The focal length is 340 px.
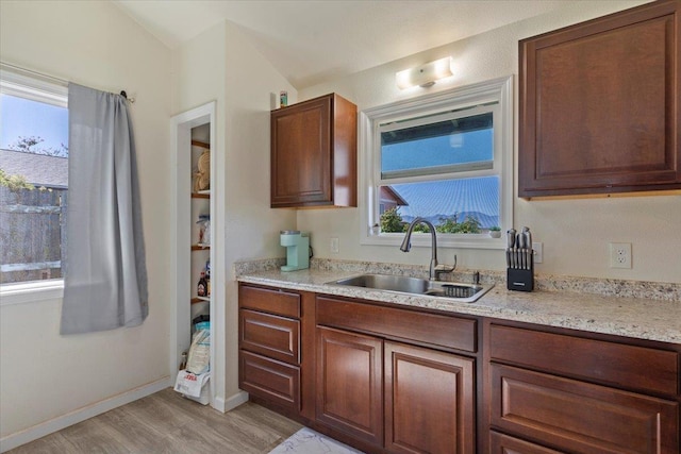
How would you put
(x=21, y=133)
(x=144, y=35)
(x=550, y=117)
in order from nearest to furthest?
1. (x=550, y=117)
2. (x=21, y=133)
3. (x=144, y=35)

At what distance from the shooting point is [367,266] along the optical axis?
2514 millimetres

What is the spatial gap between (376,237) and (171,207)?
5.43 ft

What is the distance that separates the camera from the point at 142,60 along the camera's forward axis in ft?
8.55

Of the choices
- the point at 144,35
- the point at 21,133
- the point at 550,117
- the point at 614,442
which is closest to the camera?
the point at 614,442

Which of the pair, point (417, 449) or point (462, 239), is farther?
point (462, 239)

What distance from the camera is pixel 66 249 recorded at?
2193mm

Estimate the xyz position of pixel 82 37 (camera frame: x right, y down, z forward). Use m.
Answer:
(-1.73, -1.27, 2.30)

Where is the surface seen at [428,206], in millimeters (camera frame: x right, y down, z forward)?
(615, -142, 2395)

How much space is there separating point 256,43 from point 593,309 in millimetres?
2605

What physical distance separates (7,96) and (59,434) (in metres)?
2.10

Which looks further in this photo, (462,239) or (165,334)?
(165,334)

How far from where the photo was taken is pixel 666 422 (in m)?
1.14

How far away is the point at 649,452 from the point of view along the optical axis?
46.2 inches

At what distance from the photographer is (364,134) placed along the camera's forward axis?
2.55 metres

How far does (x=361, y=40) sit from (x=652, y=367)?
2275 mm

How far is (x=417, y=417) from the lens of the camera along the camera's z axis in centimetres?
164

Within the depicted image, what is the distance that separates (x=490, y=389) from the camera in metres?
1.46

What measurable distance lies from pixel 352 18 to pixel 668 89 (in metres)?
1.66

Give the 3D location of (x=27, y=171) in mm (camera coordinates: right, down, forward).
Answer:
(-1962, -346, 2139)

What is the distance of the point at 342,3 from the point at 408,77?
1.98ft

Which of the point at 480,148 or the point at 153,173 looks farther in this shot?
the point at 153,173

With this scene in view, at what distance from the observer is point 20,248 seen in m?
2.11
